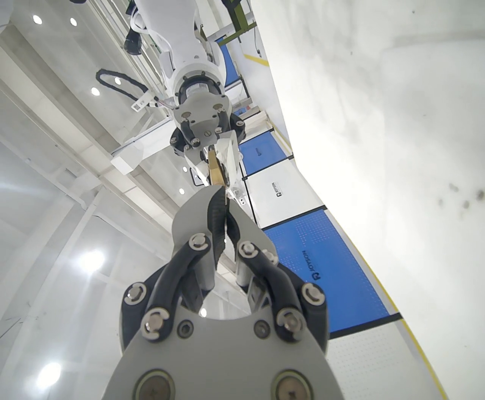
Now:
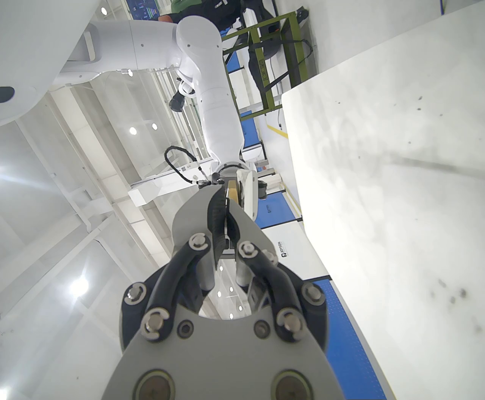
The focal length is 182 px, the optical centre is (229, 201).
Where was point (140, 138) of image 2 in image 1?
[106, 99]
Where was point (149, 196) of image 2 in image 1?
[134, 162]
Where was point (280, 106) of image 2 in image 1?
[254, 24]
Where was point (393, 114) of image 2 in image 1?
out of view
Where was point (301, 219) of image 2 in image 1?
[292, 156]
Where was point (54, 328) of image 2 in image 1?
[83, 301]
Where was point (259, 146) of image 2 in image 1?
[239, 83]
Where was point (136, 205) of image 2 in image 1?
[123, 173]
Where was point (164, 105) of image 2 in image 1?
[121, 52]
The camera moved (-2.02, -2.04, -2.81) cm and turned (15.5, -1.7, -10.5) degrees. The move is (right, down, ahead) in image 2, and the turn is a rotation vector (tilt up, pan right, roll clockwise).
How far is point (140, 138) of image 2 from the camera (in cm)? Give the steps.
Match in image 1: (106, 99)
Lens distortion: too large to triangulate
Estimated depth ≈ 458.2 cm
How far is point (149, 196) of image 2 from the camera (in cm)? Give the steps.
Match in image 1: (134, 162)
Lens distortion: small
With the camera's turn undone = (134, 162) rotated by (-15.5, 1.7, 10.5) degrees = (148, 196)
Parallax in x = 148 - 149 = -1 px, too small to triangulate
Estimated depth ≈ 378.7 cm
